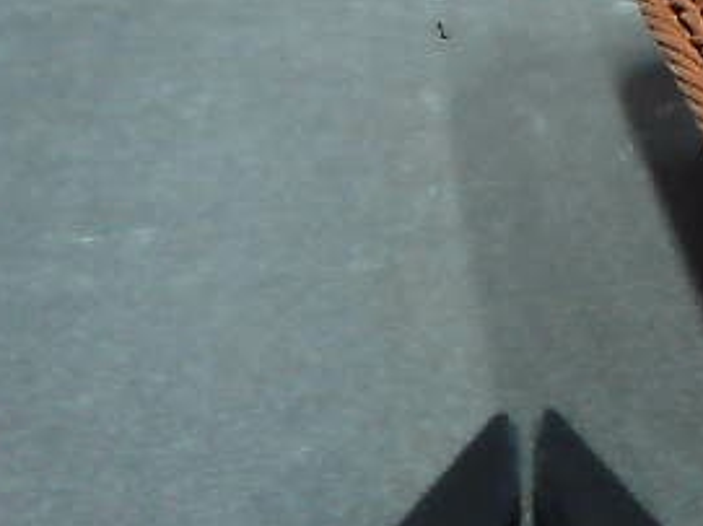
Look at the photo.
Prompt: 900 mm: is the surface at (559, 27) farther than that from the camera? (Y/N)
Response: N

Prompt: Find the distance between the surface at (258, 345) and the surface at (559, 27).
Response: About 210 mm

Prompt: How far from the camera would you say the surface at (84, 195) is?
Response: About 401 mm

Prompt: From where this photo was taken, how far away is the surface at (307, 91)?
Response: About 444 mm

Prompt: Between the surface at (496, 465) and the surface at (84, 195), what's the distance?
Response: About 309 mm

Prompt: Please report the distance between the lens and the surface at (29, 244).
Response: About 382 mm

